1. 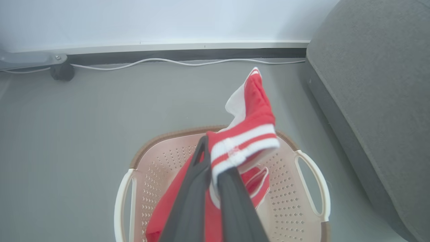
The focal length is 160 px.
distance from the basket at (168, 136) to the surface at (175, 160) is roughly 96 mm
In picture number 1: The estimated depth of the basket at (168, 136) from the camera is 308 mm.
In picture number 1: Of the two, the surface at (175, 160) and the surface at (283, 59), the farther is the surface at (283, 59).
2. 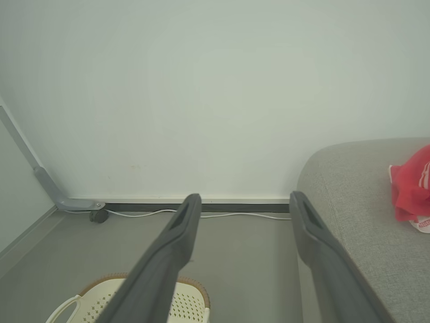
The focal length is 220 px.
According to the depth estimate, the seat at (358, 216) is 283 mm from the camera.
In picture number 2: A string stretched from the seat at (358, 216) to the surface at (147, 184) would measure 787 mm.
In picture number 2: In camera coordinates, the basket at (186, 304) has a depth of 502 mm.
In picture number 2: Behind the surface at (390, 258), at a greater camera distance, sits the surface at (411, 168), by 36 mm.
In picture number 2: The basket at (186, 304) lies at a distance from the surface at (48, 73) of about 789 mm.
